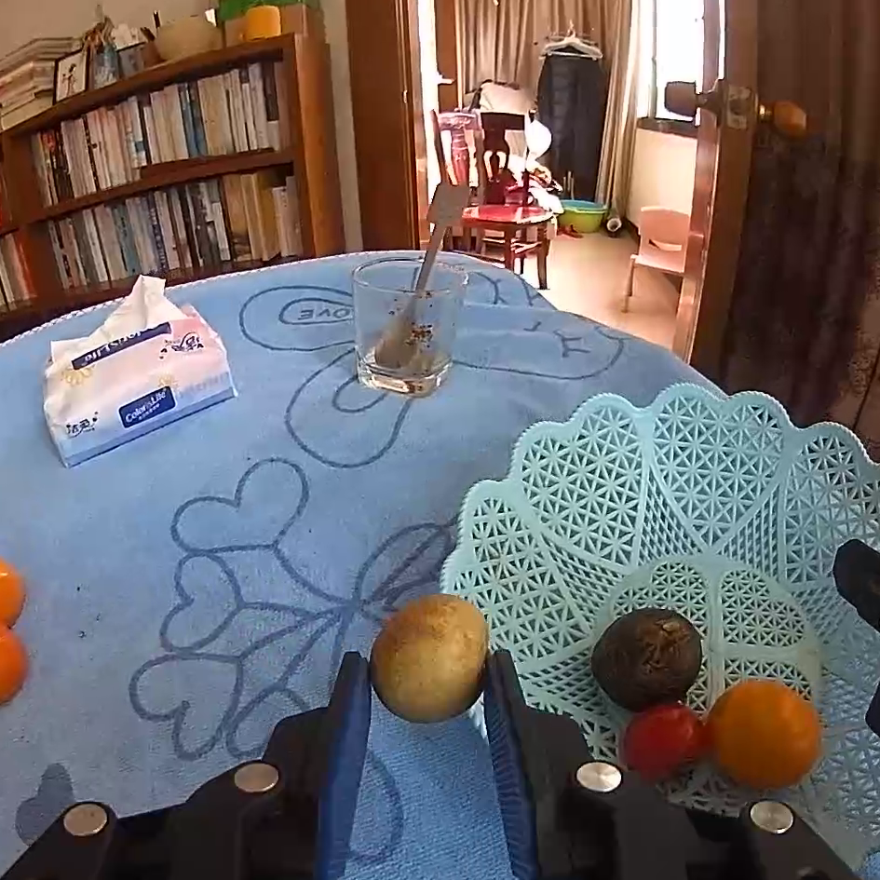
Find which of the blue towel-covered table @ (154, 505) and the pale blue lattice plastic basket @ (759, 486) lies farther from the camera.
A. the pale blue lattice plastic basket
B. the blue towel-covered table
B. the blue towel-covered table
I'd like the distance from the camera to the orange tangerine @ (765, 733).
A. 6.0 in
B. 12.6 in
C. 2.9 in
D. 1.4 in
A. 6.0 in
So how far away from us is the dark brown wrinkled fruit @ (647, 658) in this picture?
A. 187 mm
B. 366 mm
A. 187 mm
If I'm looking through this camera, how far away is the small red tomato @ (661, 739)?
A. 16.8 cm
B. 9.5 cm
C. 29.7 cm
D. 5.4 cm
A. 16.8 cm
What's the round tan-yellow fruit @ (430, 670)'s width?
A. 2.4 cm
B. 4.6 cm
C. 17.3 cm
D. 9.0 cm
A. 2.4 cm
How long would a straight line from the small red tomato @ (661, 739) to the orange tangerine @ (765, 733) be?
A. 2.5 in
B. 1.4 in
B. 1.4 in
